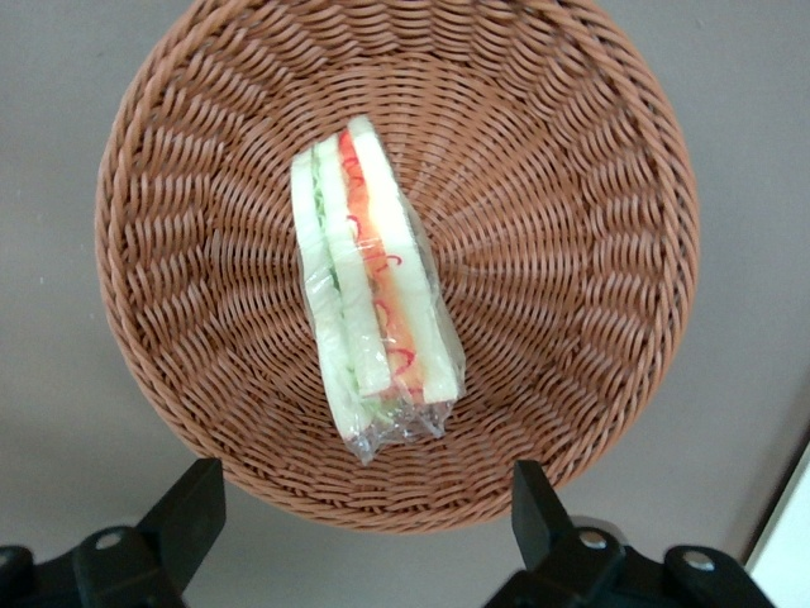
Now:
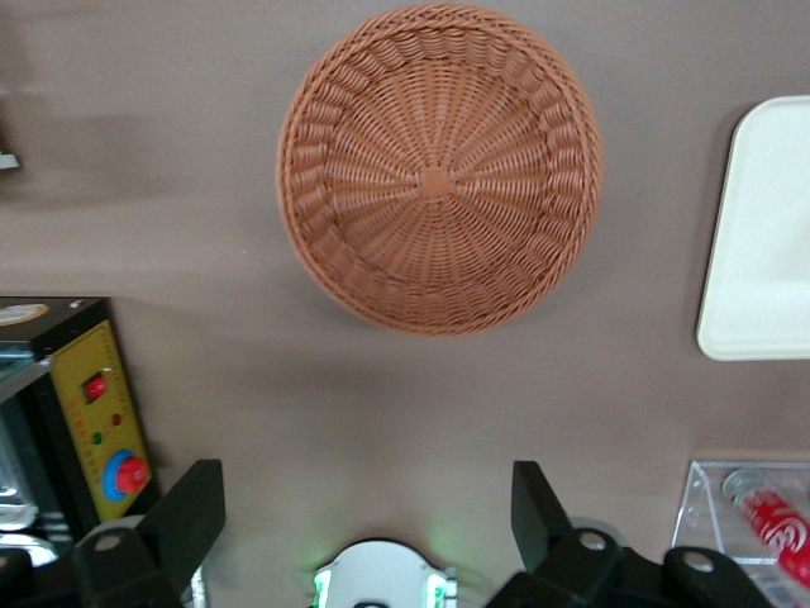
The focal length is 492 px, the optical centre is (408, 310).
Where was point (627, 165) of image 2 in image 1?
[699, 323]
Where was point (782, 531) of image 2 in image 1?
out of view
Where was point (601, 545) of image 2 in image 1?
on the gripper
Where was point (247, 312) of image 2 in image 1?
[21, 379]
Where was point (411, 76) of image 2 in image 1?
[402, 75]
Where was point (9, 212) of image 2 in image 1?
out of view
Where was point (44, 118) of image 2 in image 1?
out of view
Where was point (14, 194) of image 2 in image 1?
out of view
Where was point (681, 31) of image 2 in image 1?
out of view
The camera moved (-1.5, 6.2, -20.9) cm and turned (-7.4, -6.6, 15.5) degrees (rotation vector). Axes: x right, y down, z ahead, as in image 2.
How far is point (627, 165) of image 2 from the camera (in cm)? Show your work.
In image 1: (699, 323)
Lens distortion: small
With the camera's turn undone = (699, 323) rotated by (7.4, 6.6, -15.5) degrees = (769, 164)
Shift in x = 769 - 627 = 142 px
Pixels from centre = 769 - 408 = 361 px
Depth = (focal length × move right - pixels from centre × move ahead) / shift = (492 × (-1.5) - 361 × (-20.9)) / 142 = (-738 - (-7544.9)) / 142 = 6806.9 / 142 = 47.9 cm
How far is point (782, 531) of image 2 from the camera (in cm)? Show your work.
In image 1: out of view, so can't triangulate
Estimated depth ≈ 51.2 cm
